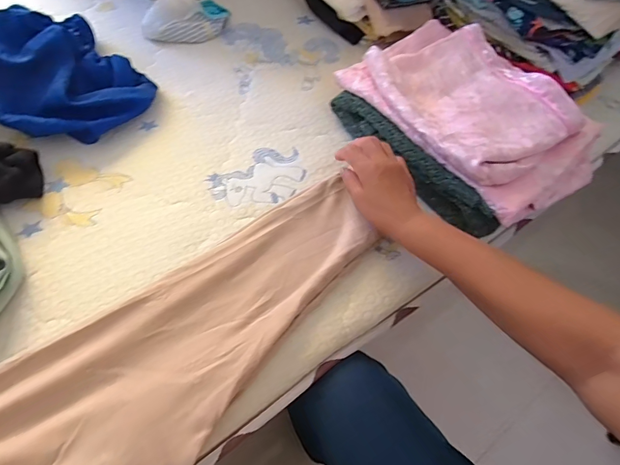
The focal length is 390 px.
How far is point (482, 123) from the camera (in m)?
0.521
